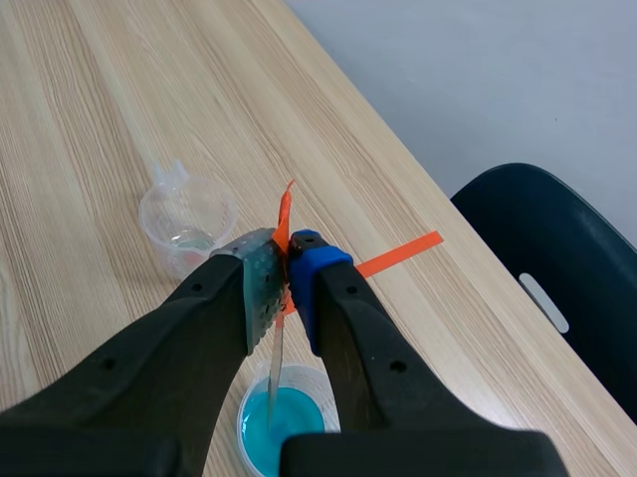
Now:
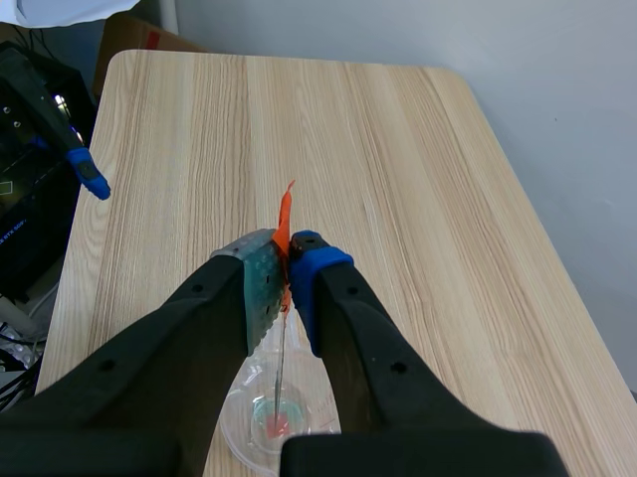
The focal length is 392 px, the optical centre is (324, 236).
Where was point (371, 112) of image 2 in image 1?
[202, 27]
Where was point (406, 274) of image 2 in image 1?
[264, 140]
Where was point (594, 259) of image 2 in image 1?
[417, 130]
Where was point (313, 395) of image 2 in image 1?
[214, 231]
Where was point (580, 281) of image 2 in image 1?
[413, 152]
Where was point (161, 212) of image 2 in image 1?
[32, 133]
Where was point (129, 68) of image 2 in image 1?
out of view
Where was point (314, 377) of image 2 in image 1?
[211, 220]
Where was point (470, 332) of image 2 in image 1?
[321, 168]
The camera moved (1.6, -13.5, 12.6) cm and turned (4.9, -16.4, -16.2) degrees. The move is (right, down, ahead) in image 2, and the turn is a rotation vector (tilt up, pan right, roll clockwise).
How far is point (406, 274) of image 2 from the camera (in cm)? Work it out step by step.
Same point in image 1: (264, 140)
Lens distortion: small
Corrected for the turn = (264, 140) rotated by (-4.9, 16.4, 16.2) degrees = (400, 177)
Shift in y = 177 - 274 = -97 px
Pixels from centre = 177 - 236 = -59 px
Depth = (focal length × move down - pixels from centre × move ahead) / shift = (392 × (-13.5) - (-59) × 12.6) / (-97) = (-5292 - (-743.4)) / (-97) = -4548.6 / (-97) = 46.9 cm
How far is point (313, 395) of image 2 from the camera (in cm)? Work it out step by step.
Same point in image 1: (214, 231)
Lens distortion: small
Corrected for the turn = (214, 231) rotated by (-4.9, 16.4, 16.2) degrees = (328, 250)
Shift in y = 250 - 395 = -145 px
Pixels from centre = 250 - 236 = 14 px
Depth = (focal length × move down - pixels from centre × move ahead) / shift = (392 × (-13.5) - 14 × 12.6) / (-145) = (-5292 - 176.4) / (-145) = -5468.4 / (-145) = 37.7 cm
